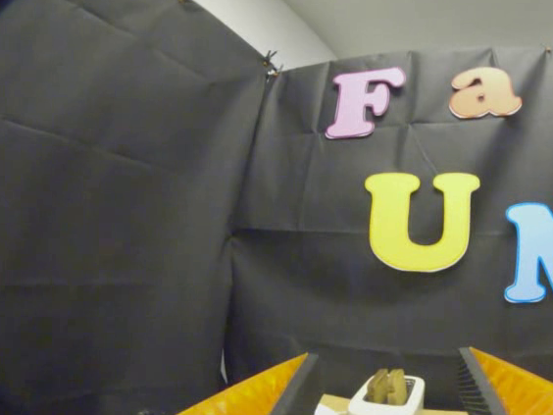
farthest of the point at (412, 25) and the point at (166, 178): point at (412, 25)
farthest of the point at (477, 231) and the point at (335, 11): point at (335, 11)
farthest of the point at (134, 156) and the point at (335, 148): point at (335, 148)
the point at (161, 160) camera depth (cm): 100.8
spatial distance the point at (335, 11) to the point at (161, 160) (cm): 254.4
